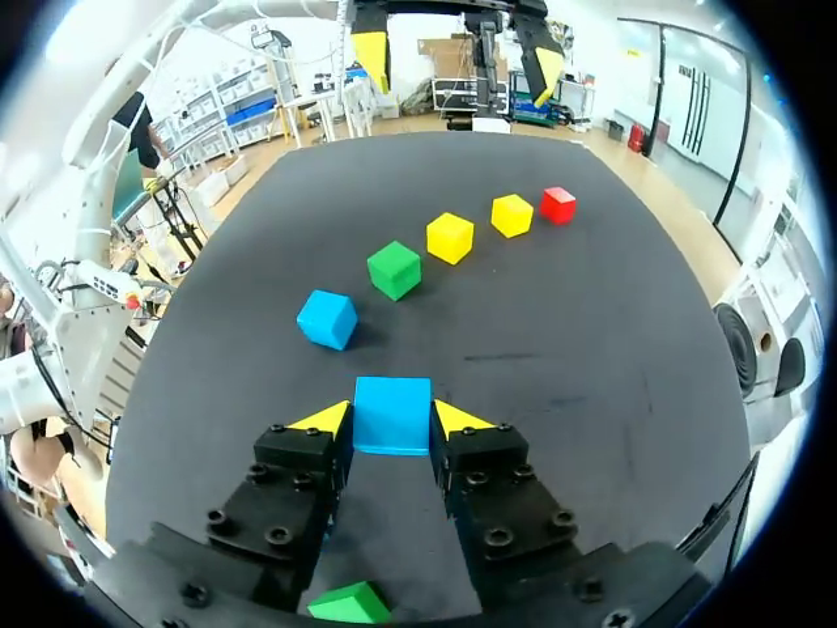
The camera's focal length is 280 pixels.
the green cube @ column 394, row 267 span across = 4.1 cm
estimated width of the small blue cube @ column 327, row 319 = 4.0 cm
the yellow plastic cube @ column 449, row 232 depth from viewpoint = 22.7 cm
